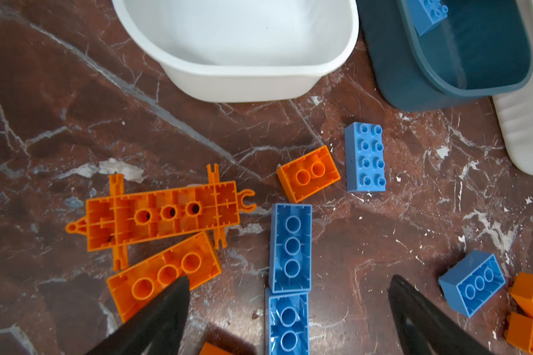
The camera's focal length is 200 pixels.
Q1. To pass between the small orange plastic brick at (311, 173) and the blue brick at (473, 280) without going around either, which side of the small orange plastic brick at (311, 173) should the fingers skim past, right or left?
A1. Right

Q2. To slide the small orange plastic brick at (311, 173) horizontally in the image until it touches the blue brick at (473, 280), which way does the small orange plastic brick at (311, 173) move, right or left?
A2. Right

